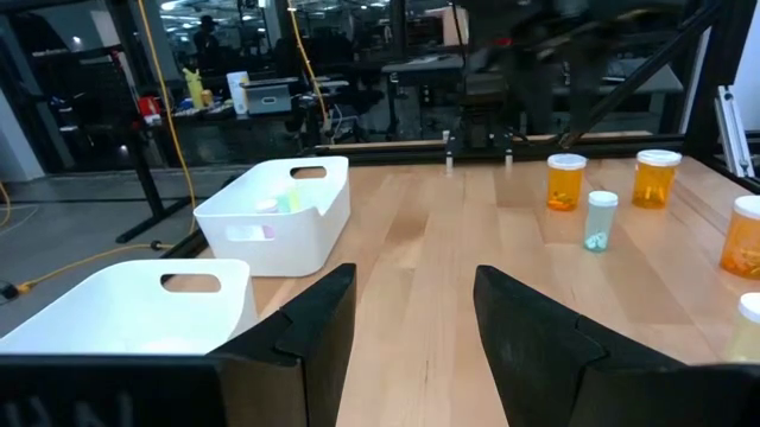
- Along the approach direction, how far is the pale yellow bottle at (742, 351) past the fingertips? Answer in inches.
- 5.1 in
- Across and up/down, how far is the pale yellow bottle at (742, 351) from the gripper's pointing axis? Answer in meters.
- Right by 0.247 m, down by 0.129 m
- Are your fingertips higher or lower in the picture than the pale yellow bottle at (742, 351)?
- Higher
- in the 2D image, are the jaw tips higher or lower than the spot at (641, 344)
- Higher
